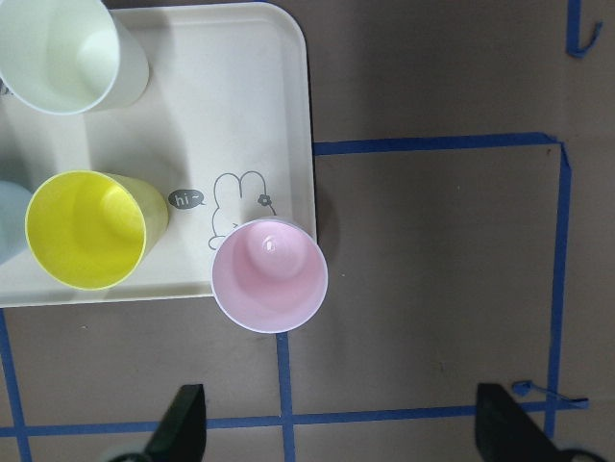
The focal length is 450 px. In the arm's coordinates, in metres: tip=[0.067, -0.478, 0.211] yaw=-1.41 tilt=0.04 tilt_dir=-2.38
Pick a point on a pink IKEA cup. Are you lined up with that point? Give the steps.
Pink IKEA cup: at (270, 276)
Going straight down, the gripper lands at: (325, 291)
Gap right in the image ≈ -0.042 m
Gap up in the image ≈ -0.009 m, after correcting for the viewing angle (in raw pixels, the point is above the landing spot)
Image right, in the arm's axes = (cos(yaw), sin(yaw)) = (cos(-1.41), sin(-1.41)) = (0.160, -0.987)
Image up, in the arm's axes = (-sin(yaw), cos(yaw)) = (0.987, 0.160)
Move = gap right * image right + gap up * image up = -0.042 * (0.160, -0.987) + (-0.009) * (0.987, 0.160) = (-0.016, 0.040) m
New position = tip + move = (0.067, -0.478) + (-0.016, 0.040) = (0.051, -0.438) m
Length of the move = sqrt((-0.016)^2 + 0.040^2) = 0.043 m
Lined up (within 0.02 m)? 0.043 >= 0.02, so no
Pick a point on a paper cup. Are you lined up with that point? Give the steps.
Paper cup: at (94, 223)
Going straight down, the gripper lands at: (325, 291)
Gap right in the image ≈ -0.172 m
Gap up in the image ≈ 0.042 m
Image right, in the arm's axes = (cos(yaw), sin(yaw)) = (cos(-1.41), sin(-1.41)) = (0.160, -0.987)
Image up, in the arm's axes = (-sin(yaw), cos(yaw)) = (0.987, 0.160)
Move = gap right * image right + gap up * image up = -0.172 * (0.160, -0.987) + 0.042 * (0.987, 0.160) = (0.014, 0.176) m
New position = tip + move = (0.067, -0.478) + (0.014, 0.176) = (0.081, -0.302) m
Length of the move = sqrt(0.014^2 + 0.176^2) = 0.177 m
Lined up (within 0.02 m)? 0.177 >= 0.02, so no
